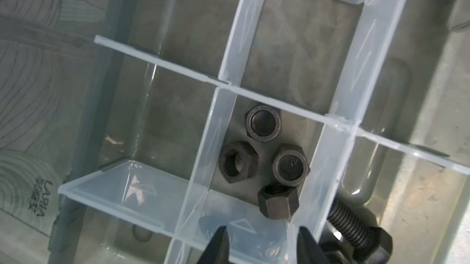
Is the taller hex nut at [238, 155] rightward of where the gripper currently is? no
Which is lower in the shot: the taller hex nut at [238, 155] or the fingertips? the fingertips
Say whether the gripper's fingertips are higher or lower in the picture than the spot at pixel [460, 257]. higher
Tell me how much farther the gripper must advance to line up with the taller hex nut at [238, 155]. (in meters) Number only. 0.059
